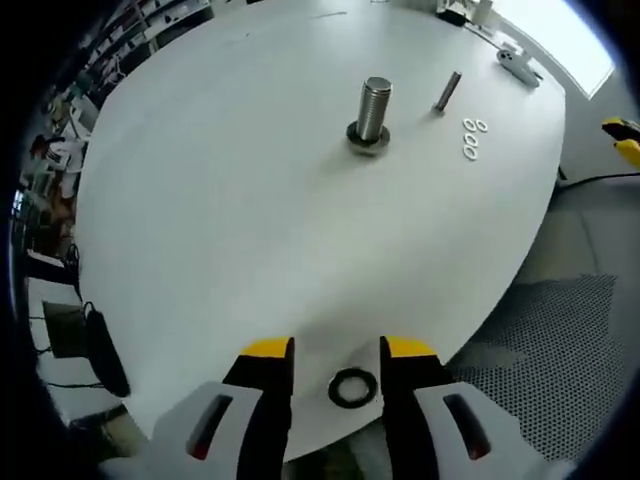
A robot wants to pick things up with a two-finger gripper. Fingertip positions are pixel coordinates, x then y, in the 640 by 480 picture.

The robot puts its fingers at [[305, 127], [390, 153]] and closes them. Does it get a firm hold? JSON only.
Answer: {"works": false, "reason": "misses"}

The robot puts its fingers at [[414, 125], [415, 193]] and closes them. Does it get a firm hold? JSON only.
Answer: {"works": false, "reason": "misses"}

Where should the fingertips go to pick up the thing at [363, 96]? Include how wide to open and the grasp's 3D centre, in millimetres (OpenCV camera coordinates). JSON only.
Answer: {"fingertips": [[359, 90], [390, 145]], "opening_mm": 65, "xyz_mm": [30, -96, 134]}

